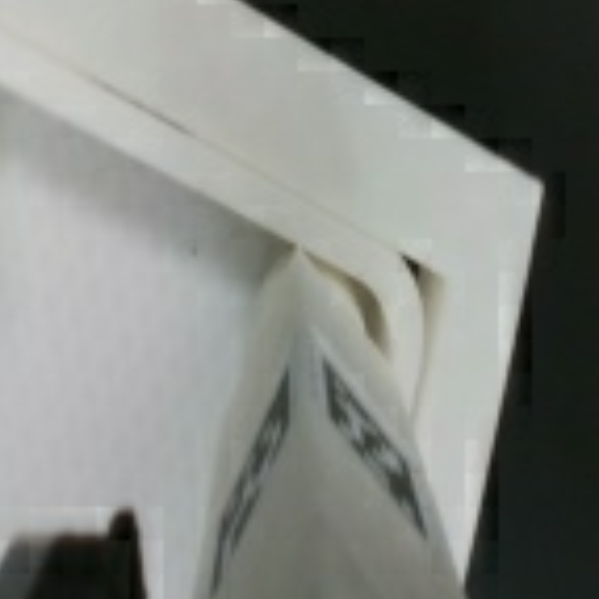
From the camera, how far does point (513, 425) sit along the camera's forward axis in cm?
20.0

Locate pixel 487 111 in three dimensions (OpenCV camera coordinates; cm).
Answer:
(5.5, -3.1, 18.8)

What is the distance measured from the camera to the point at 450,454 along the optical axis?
0.562ft

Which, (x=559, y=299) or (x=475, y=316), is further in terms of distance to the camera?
(x=559, y=299)

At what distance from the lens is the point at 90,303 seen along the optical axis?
189mm

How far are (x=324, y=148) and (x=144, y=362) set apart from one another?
65mm

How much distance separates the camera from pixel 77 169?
7.27 inches

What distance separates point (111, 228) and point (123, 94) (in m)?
0.033

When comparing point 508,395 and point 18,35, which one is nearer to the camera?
point 18,35

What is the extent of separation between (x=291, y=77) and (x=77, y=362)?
3.05 inches

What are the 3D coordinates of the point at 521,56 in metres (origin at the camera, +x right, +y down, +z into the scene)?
(0.065, -0.040, 0.187)

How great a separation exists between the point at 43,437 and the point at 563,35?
16.1 centimetres

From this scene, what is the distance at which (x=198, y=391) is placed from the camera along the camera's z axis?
0.634ft

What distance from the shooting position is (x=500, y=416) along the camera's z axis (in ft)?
0.654

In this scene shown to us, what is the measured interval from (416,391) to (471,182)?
0.033 m

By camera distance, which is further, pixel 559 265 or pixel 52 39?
pixel 559 265

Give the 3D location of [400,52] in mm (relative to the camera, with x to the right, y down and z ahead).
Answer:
(29, -40, 186)

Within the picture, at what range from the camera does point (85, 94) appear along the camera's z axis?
0.518 feet

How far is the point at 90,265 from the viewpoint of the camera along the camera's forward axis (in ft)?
0.617

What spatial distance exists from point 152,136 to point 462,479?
92 millimetres

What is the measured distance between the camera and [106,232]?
18.7 centimetres
